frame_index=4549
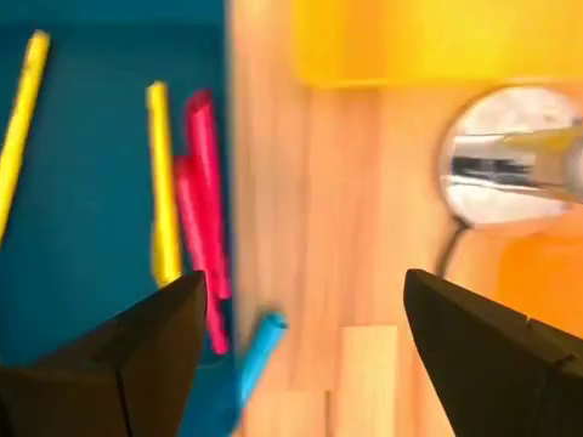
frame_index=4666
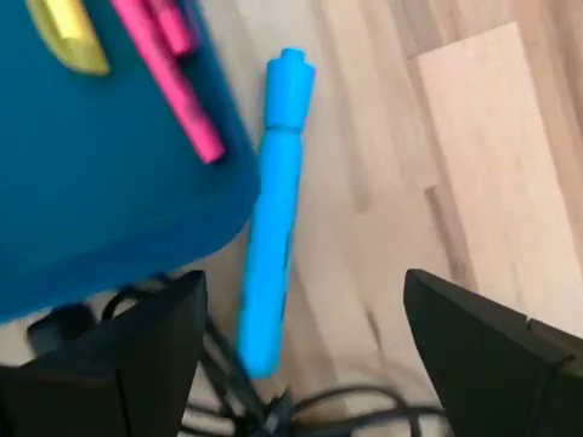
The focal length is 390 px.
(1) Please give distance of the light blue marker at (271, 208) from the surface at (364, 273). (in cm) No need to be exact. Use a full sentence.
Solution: Going straight from the light blue marker at (271, 208) to the surface at (364, 273) covers 5 centimeters.
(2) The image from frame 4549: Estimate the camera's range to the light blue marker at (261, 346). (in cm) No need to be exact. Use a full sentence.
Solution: The depth of the light blue marker at (261, 346) is 26 centimeters.
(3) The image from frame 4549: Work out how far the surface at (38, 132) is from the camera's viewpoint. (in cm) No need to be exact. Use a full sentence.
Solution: Judging by eye, the surface at (38, 132) is 23 centimeters from the camera.
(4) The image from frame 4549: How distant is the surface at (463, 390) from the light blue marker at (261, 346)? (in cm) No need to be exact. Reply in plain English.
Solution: Straight-line distance, the light blue marker at (261, 346) to the surface at (463, 390): 20 centimeters.
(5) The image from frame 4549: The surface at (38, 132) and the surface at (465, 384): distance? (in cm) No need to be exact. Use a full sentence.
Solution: The distance separating the surface at (38, 132) and the surface at (465, 384) is roughly 26 centimeters.
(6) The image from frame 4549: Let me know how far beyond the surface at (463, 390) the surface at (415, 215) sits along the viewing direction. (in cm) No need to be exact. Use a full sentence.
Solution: Behind the surface at (463, 390), at a greater camera distance, sits the surface at (415, 215), by 19 centimeters.
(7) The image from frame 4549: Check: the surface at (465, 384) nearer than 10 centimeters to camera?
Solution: yep
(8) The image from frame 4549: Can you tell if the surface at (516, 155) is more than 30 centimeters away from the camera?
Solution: nope
